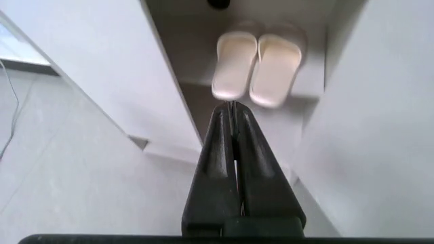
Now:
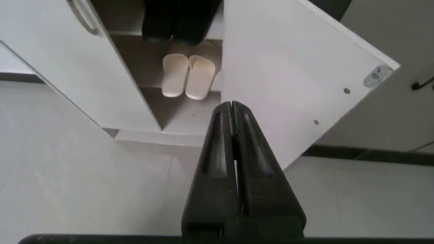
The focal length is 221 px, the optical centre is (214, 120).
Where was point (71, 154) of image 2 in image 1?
[92, 162]
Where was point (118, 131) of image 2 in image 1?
[148, 142]
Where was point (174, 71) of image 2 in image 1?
[233, 59]
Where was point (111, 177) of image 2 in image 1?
[132, 200]
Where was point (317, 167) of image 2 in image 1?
out of view
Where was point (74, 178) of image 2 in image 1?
[89, 194]
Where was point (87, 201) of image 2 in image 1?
[98, 227]
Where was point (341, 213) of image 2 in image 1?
out of view
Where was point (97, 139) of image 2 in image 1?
[125, 148]
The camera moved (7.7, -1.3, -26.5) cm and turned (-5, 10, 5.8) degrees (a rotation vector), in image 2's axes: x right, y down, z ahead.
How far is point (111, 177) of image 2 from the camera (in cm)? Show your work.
Same point in image 1: (132, 200)
Lens distortion: small
With the camera's turn undone = (132, 200) rotated by (5, -10, -5.8) degrees = (96, 194)
Shift in y = 194 - 177 = 17 px
Pixels from centre = 194 - 120 = 74 px
Depth = (focal length * move down - pixels from centre * move ahead) / shift = (221 * (-1.3) - 74 * (-26.5)) / 17 = (-287.3 - (-1961)) / 17 = 1673.7 / 17 = 98.5 cm
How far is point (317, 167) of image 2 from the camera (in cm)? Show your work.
Same point in image 1: out of view, so can't triangulate
Depth by eye ~ 98.6 cm
